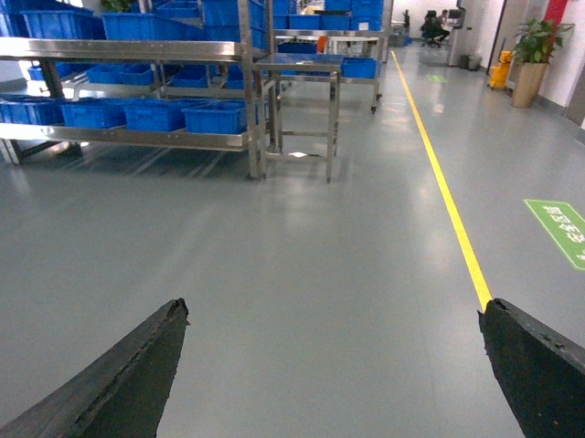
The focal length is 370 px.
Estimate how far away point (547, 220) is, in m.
2.136
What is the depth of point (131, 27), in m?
2.177
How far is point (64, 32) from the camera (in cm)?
224.6
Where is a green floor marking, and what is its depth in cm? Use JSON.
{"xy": [558, 216], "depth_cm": 216.9}
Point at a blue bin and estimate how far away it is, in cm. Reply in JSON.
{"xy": [224, 118], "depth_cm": 231.5}
